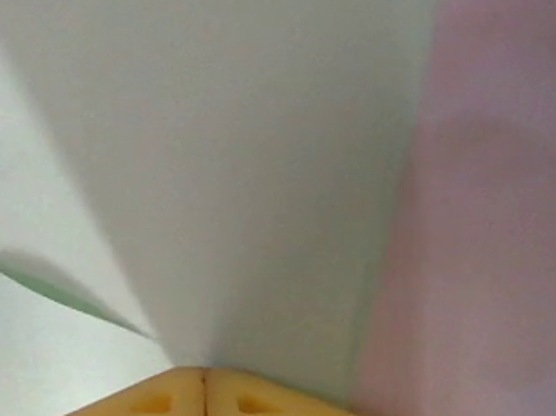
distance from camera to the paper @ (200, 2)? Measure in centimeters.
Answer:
Somewhere near 8.0 centimeters.
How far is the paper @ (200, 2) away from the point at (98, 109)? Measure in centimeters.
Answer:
~2.3 centimeters
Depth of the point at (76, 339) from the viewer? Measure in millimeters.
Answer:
111 millimeters, roughly.
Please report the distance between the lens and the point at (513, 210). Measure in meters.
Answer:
Around 0.067 meters.
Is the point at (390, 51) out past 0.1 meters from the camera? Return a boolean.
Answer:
False
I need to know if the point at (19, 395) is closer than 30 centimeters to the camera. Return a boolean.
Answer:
True
